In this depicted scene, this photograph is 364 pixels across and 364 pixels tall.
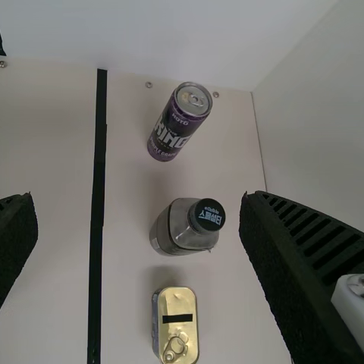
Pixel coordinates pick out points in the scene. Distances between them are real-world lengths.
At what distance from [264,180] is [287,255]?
0.52 meters

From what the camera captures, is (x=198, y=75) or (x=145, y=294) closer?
(x=145, y=294)

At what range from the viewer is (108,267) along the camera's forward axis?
435 mm

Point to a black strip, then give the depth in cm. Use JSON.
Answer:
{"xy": [97, 190], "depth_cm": 46.7}

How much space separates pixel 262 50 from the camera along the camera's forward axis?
1.765 ft

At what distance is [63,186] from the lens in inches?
17.75

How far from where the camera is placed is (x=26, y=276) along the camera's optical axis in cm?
39.4

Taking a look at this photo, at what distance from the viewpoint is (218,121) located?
0.59 metres

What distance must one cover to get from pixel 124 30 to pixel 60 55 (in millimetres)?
125

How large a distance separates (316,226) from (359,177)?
369 mm

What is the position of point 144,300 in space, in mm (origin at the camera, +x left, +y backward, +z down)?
(56, -438, 176)

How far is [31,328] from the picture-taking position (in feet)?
1.24

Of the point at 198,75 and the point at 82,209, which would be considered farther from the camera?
the point at 198,75

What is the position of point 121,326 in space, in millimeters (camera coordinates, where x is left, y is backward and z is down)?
(87, -415, 205)

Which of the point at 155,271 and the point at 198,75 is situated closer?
the point at 155,271

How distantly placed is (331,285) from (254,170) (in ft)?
1.72

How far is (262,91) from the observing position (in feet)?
2.01

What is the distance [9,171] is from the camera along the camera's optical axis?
0.43 m
